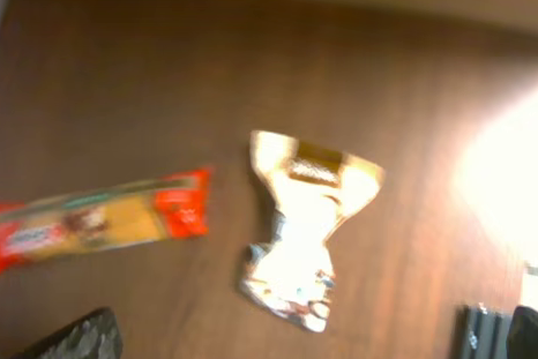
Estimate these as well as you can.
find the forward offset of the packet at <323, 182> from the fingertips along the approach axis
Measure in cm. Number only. 33.3
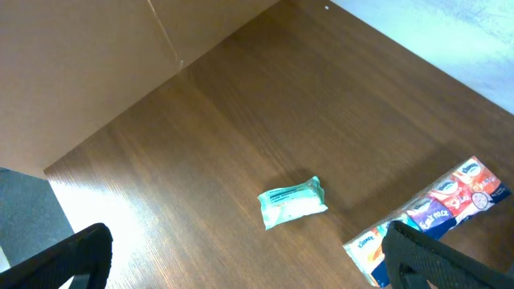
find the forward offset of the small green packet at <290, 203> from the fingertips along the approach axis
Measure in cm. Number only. 29.0
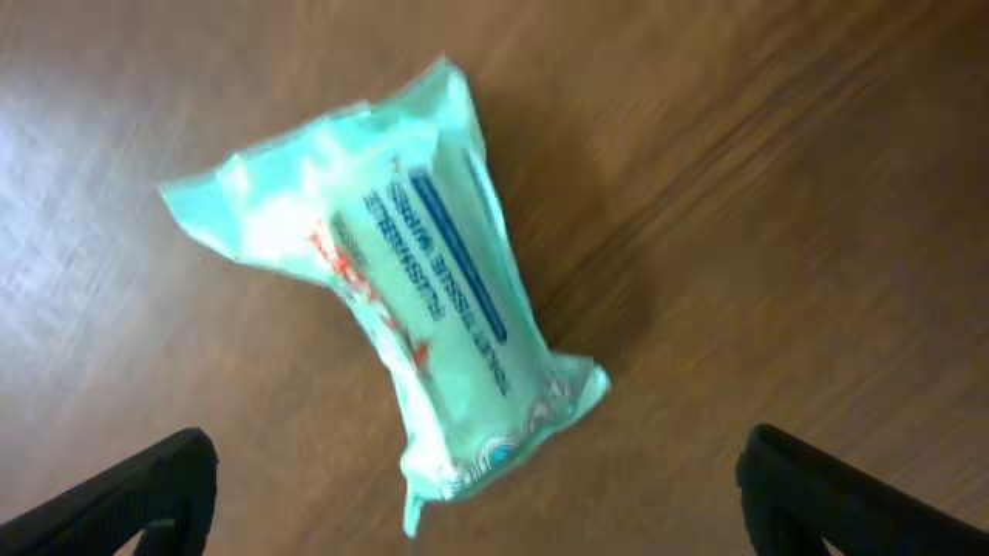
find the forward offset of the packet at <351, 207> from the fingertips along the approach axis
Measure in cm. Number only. 4.2
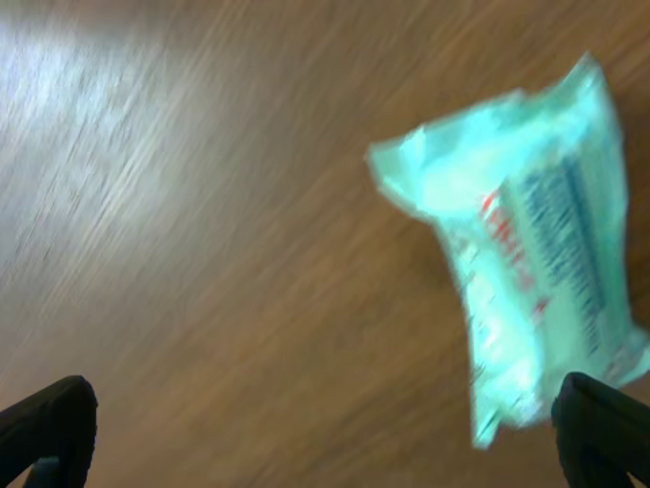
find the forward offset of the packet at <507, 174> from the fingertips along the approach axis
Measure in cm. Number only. 5.1
